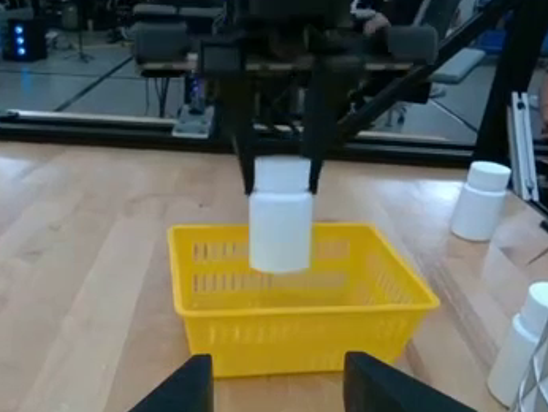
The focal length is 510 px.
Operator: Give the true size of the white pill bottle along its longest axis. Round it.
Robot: Around 7 cm long.
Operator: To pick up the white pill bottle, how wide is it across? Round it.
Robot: The white pill bottle: about 4 cm.
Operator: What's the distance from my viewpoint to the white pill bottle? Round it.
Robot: Looks like 32 cm.
